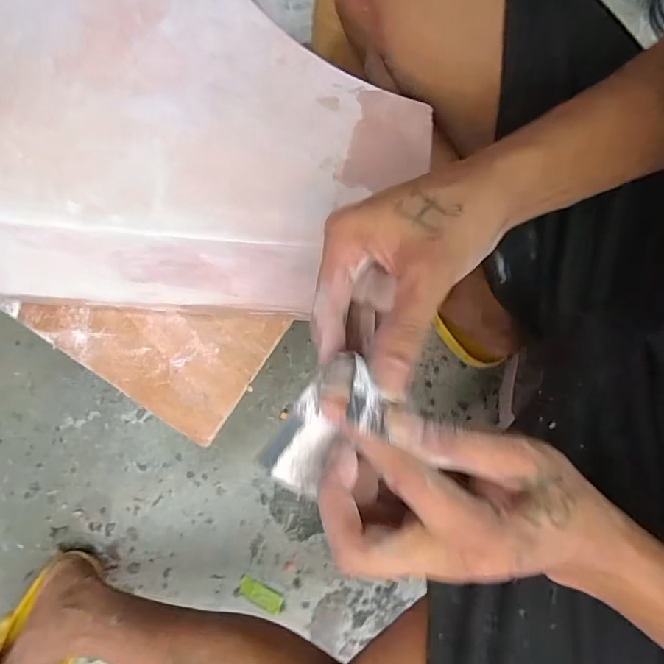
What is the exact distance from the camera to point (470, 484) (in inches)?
8.47

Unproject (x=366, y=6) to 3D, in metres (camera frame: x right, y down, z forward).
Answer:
(0.026, -0.245, 0.347)

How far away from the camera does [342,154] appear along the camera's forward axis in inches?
13.19

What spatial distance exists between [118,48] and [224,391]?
0.297 m

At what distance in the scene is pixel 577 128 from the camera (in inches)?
9.78

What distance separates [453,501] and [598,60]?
35.6 centimetres

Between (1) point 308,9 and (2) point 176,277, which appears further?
(1) point 308,9

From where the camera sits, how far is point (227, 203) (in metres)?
0.331

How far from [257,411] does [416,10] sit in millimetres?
533

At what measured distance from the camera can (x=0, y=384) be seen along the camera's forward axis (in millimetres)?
721

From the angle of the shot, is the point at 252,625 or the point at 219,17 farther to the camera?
the point at 252,625

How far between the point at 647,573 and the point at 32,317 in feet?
1.729

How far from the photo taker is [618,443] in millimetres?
350

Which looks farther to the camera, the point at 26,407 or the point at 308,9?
the point at 26,407

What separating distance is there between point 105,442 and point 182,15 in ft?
1.889

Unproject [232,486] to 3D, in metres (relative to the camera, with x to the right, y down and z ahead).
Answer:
(-0.145, 0.225, 0.673)

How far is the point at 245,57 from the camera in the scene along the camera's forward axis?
35.3cm

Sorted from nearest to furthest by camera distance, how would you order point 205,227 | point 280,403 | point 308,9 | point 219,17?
point 205,227 → point 219,17 → point 308,9 → point 280,403

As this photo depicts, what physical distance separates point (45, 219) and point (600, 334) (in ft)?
1.404

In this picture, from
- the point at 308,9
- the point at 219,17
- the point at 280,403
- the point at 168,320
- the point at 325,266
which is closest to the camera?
the point at 325,266

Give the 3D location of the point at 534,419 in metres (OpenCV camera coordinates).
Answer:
(0.172, 0.074, 0.393)

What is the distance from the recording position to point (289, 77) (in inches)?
13.70

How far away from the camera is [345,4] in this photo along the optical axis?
0.358 m
